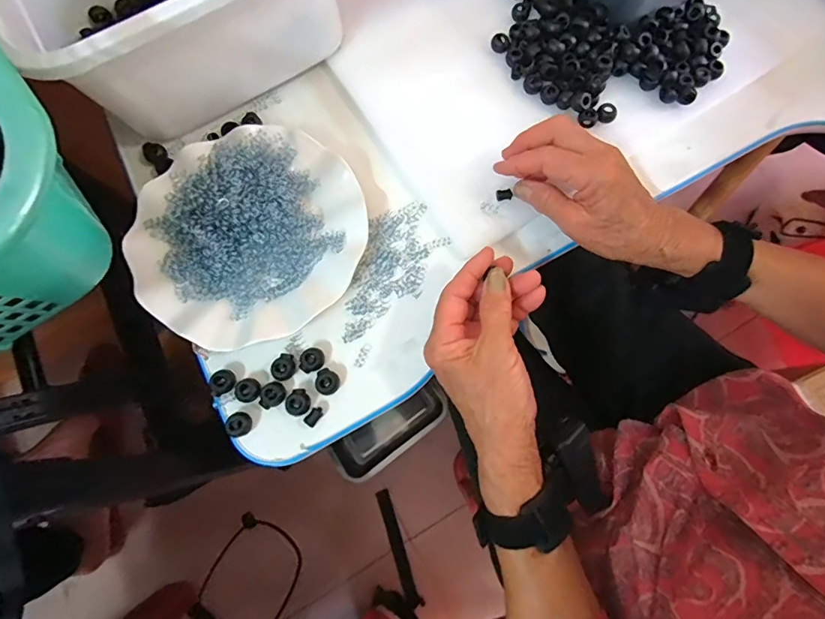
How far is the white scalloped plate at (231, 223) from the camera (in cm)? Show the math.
Endpoints: (123, 239), (368, 239)
Real span ≈ 20.1 cm
Span in the image = 368 - 123 = 245 px
Focal length ≈ 440 px
Depth = focal length · real span / span in the image = 440 · 20.1 / 245 = 36.1 cm
